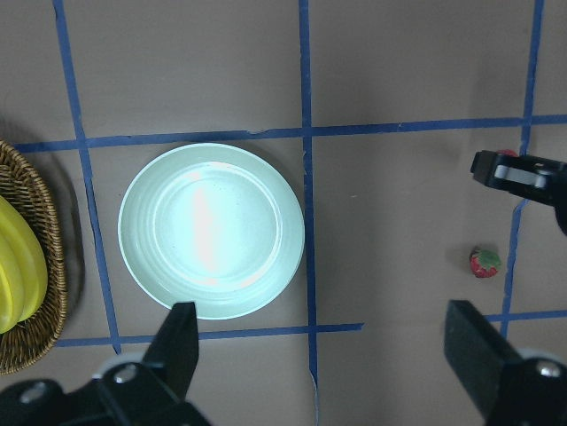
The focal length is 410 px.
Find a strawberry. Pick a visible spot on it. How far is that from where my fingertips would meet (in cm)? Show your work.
Where the fingertips would meet: pixel (320, 312), depth ≈ 15.9 cm
Strawberry: pixel (485, 261), depth ≈ 47.0 cm
Ahead = object depth - fingertip depth = 47.0 - 15.9 = 31.1 cm
Right of the fingertips ≈ 20.9 cm
Down from the fingertips ≈ 1.8 cm
Straight-line distance = sqrt(ahead^2 + right^2 + down^2) = sqrt(31.1^2 + 20.9^2 + 1.8^2) = 37.5 cm
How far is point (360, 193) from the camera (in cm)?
46.3
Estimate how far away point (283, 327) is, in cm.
50.4
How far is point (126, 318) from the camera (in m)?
0.49
